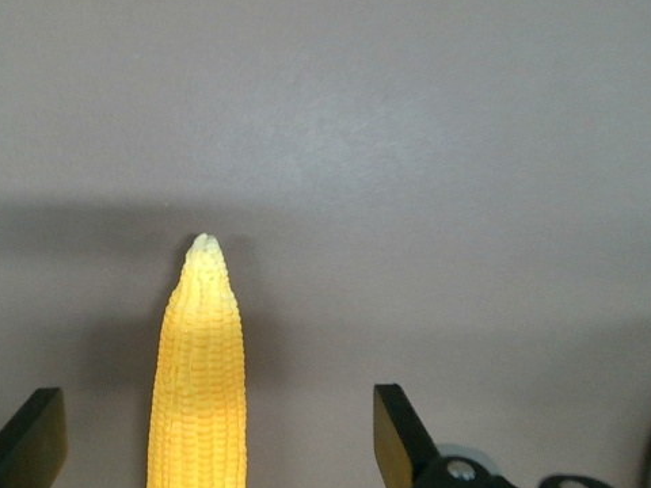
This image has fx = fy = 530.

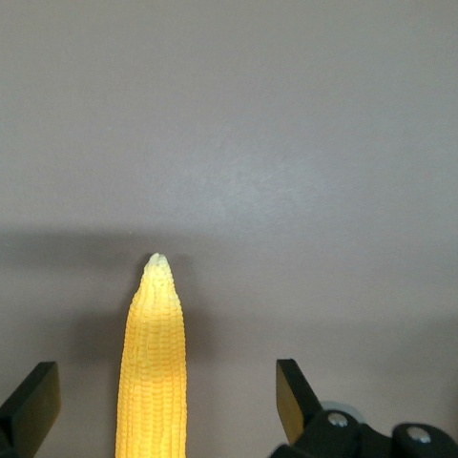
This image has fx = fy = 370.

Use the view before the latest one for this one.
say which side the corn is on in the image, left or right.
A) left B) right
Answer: A)
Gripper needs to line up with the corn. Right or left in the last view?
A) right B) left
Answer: B)
